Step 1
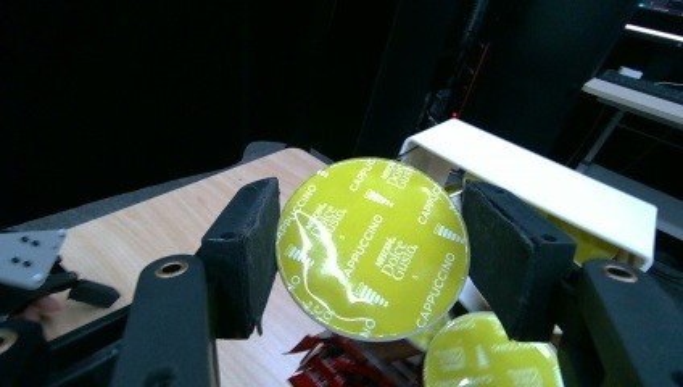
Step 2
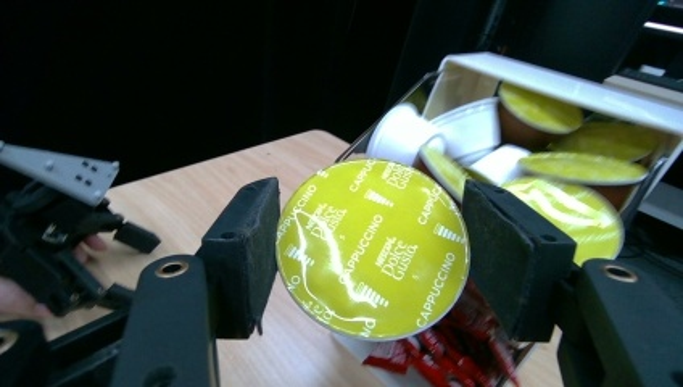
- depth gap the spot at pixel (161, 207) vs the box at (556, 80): 0.20 metres
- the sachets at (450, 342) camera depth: 0.23 metres
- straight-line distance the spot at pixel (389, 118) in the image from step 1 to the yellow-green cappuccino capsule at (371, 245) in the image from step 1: 1.41 metres
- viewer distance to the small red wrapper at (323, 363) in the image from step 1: 0.25 metres
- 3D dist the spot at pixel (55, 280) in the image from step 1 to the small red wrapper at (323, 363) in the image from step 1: 0.25 metres
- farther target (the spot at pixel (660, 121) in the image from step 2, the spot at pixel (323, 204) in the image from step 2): the spot at pixel (660, 121) in the image from step 2
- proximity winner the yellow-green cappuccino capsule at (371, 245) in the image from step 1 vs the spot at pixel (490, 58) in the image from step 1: the yellow-green cappuccino capsule at (371, 245) in the image from step 1
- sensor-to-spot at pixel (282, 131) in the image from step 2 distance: 1.50 metres
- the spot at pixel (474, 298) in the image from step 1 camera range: 0.16 metres
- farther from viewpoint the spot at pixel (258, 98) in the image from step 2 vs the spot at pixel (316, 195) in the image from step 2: the spot at pixel (258, 98) in the image from step 2
